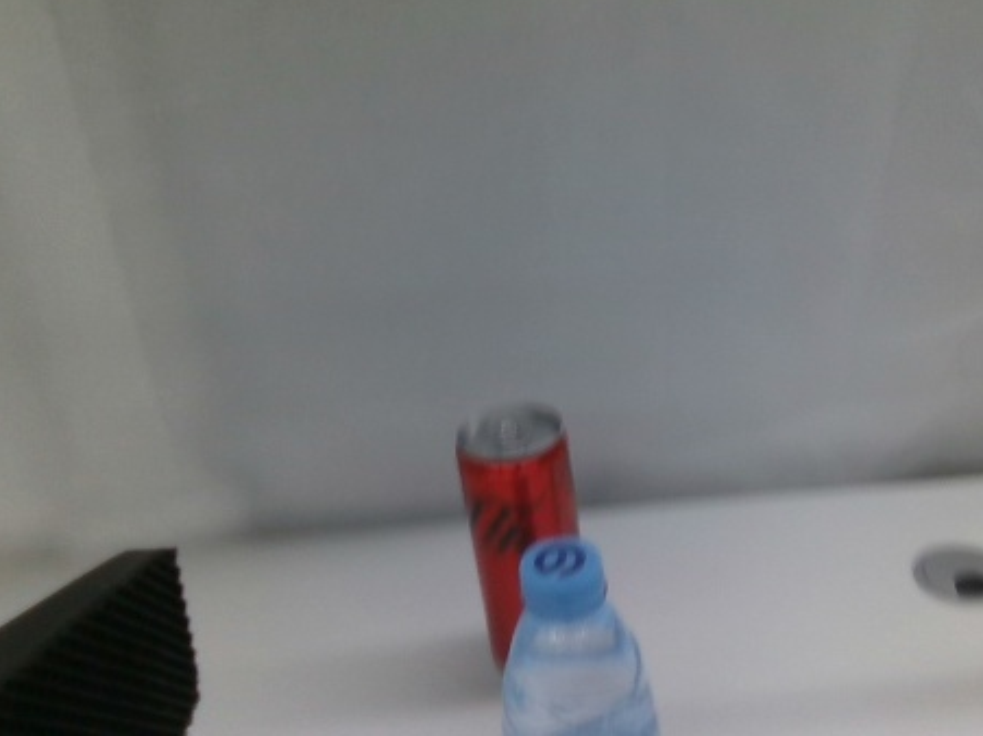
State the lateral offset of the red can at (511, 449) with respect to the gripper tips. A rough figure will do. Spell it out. left by three centimetres
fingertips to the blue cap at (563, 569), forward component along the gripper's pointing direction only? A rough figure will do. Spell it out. twenty-one centimetres
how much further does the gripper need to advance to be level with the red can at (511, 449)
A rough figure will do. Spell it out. thirty-three centimetres
